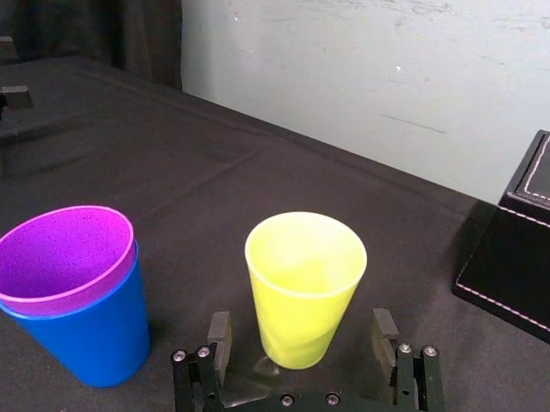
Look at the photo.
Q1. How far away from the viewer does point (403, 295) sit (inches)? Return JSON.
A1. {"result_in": 10.3}

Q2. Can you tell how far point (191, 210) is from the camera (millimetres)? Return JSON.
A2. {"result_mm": 337}

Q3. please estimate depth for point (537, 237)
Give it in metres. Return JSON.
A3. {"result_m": 0.205}

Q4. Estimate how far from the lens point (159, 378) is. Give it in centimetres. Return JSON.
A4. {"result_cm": 20.7}

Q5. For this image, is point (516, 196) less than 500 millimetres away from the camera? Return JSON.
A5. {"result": true}

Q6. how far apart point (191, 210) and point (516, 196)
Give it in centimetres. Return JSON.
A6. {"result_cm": 26.2}

